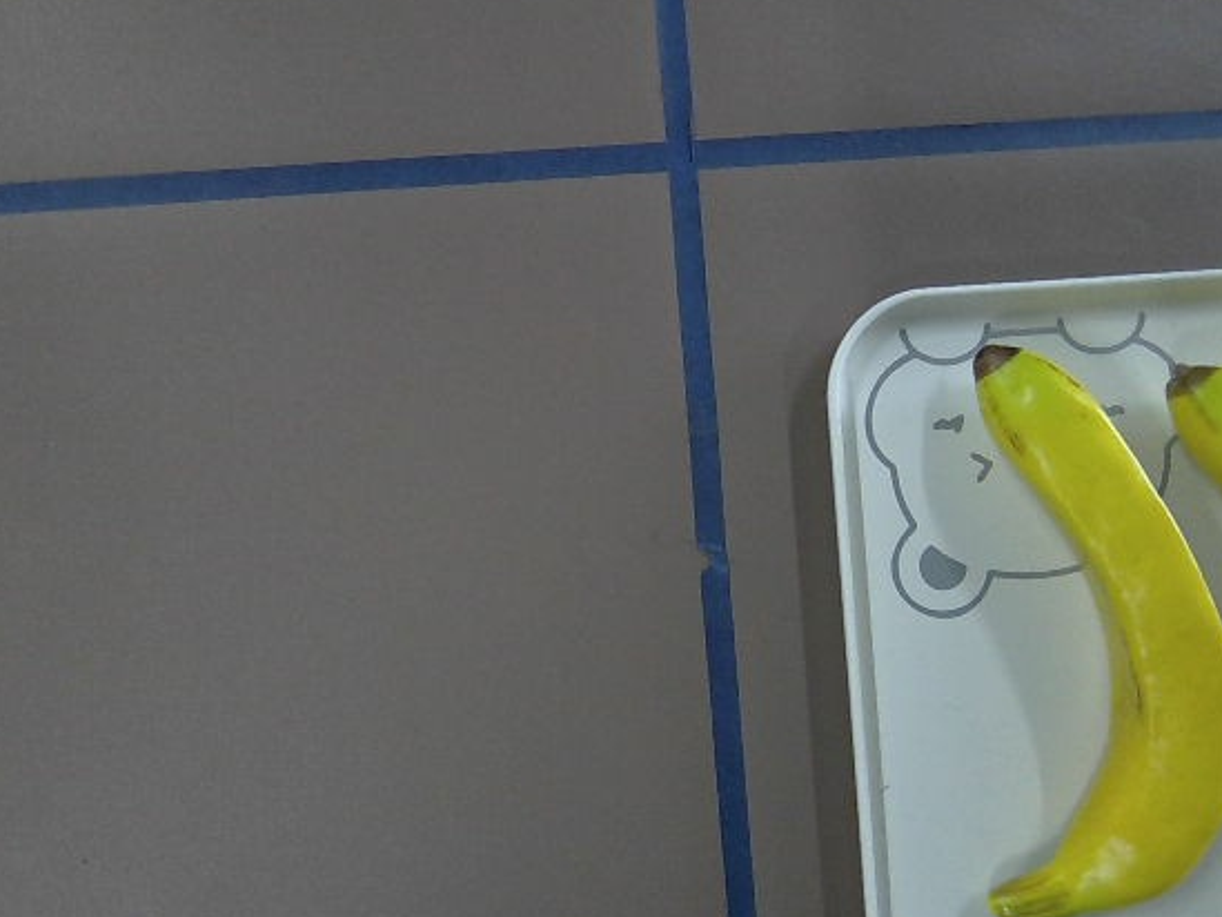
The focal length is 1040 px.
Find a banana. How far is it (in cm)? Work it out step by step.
Pixel: (1149, 817)
Edges: (1105, 413), (1120, 907)
Apparent size = √((1120 - 1105)² + (907 - 413)²) = 494 px
Real size ≈ 16.3 cm
Distance = focal length × real size / apparent size = 1040 × 16.3 / 494 = 34.3 cm
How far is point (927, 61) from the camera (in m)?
0.351
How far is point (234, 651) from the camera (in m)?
0.340
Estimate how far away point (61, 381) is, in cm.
33.6
